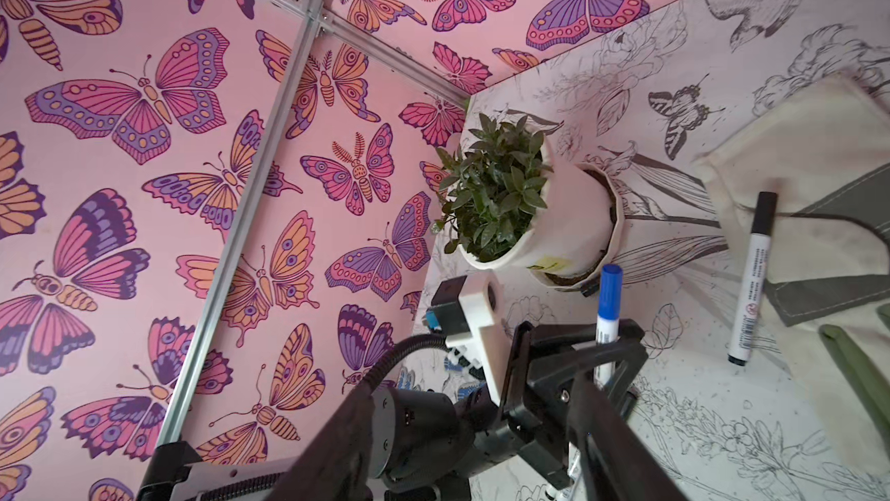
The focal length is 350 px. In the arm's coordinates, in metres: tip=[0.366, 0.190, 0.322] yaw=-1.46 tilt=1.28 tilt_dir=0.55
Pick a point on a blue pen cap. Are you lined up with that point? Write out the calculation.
Blue pen cap: at (612, 277)
Going straight down, the gripper lands at: (818, 429)
Gap right in the image ≈ -0.034 m
Gap up in the image ≈ 0.080 m
Image right, in the arm's axes = (cos(yaw), sin(yaw)) = (cos(-1.46), sin(-1.46)) = (0.111, -0.994)
Image up, in the arm's axes = (-sin(yaw), cos(yaw)) = (0.994, 0.111)
Move = gap right × image right + gap up × image up = -0.034 × (0.111, -0.994) + 0.080 × (0.994, 0.111) = (0.076, 0.043) m
Target = tip + move = (0.366, 0.190) + (0.076, 0.043) = (0.442, 0.233) m
Length of the move = √(0.076² + 0.043²) = 0.087 m
Lined up (within 0.02 m)? 0.087 ≥ 0.02, so no
